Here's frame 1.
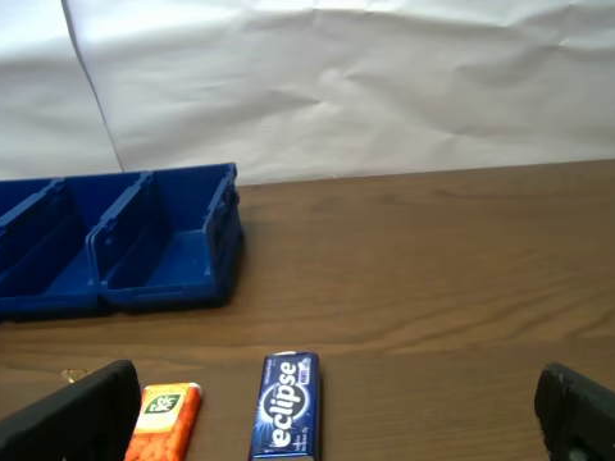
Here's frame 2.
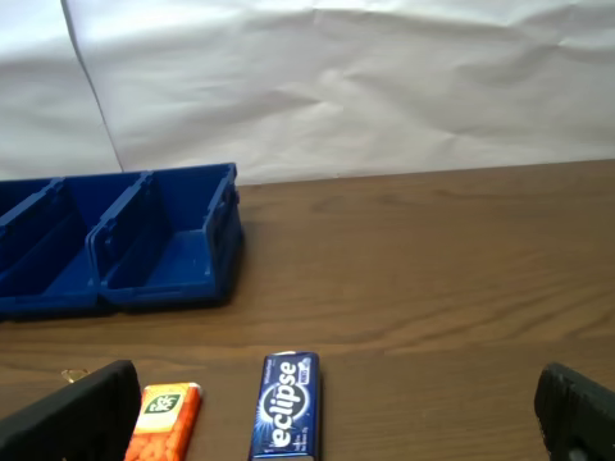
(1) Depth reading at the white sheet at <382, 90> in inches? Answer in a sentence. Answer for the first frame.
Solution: It's 21.3 inches away.
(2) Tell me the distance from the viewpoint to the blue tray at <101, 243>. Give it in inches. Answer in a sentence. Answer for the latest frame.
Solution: The camera is 14.4 inches from the blue tray at <101, 243>.
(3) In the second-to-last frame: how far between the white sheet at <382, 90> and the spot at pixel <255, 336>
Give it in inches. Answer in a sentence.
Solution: The distance is about 14.1 inches.
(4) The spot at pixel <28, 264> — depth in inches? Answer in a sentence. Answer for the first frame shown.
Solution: It's roughly 16.3 inches from the lens.
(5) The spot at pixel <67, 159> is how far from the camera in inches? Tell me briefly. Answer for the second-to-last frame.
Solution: About 23.9 inches from the camera.
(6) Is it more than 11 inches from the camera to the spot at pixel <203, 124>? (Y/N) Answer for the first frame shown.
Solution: Y.
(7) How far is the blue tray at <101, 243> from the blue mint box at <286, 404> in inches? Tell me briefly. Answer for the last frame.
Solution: 8.4 inches or so.
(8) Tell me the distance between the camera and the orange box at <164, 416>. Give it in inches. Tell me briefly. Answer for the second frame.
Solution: Roughly 10.7 inches from the viewpoint.
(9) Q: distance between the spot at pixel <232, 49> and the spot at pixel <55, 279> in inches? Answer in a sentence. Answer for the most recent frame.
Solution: The distance is about 12.8 inches.
